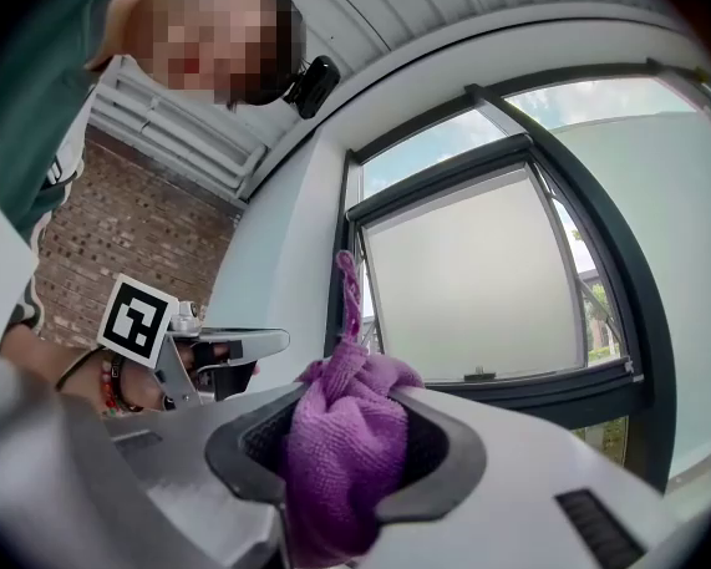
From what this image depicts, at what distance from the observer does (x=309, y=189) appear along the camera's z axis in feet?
2.487

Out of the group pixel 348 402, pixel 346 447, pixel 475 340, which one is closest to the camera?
pixel 346 447

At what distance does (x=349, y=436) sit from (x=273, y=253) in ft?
2.146

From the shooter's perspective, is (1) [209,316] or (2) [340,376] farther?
(1) [209,316]

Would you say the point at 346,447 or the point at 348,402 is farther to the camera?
the point at 348,402

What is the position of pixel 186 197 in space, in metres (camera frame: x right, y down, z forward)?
(-1.406, -0.738, 1.169)

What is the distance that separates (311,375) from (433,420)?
0.065 metres

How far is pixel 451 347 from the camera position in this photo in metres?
0.637

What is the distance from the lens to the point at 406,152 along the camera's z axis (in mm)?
977

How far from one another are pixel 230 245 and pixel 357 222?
45.09 inches

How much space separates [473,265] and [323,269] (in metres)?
0.566

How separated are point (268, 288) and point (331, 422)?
55.0 cm

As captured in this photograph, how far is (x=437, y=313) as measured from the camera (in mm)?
685

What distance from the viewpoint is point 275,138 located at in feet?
4.293

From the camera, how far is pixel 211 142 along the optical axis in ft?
3.826

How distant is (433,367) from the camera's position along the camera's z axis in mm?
662

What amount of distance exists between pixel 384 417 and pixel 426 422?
0.059ft

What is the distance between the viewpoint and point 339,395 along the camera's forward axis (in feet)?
0.277

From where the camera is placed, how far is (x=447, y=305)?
0.667 m

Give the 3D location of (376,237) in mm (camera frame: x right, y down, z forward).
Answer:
(103, -229, 895)

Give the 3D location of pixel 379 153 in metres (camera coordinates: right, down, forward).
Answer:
(0.161, -0.873, 1.113)

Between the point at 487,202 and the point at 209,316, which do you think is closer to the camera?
the point at 487,202

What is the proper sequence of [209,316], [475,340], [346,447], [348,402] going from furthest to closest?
[209,316]
[475,340]
[348,402]
[346,447]
